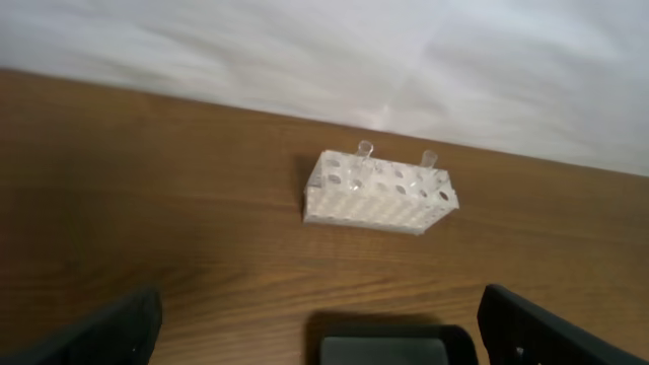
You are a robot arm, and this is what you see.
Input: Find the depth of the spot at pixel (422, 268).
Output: 18.0 inches
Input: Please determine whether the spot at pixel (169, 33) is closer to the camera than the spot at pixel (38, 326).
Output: No
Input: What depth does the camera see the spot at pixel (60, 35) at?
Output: 15.9 inches
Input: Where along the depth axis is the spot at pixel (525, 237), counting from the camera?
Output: 21.4 inches
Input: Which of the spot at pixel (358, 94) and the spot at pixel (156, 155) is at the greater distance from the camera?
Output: The spot at pixel (358, 94)
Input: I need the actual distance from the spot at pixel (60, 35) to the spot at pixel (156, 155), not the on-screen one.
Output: 7.2 inches
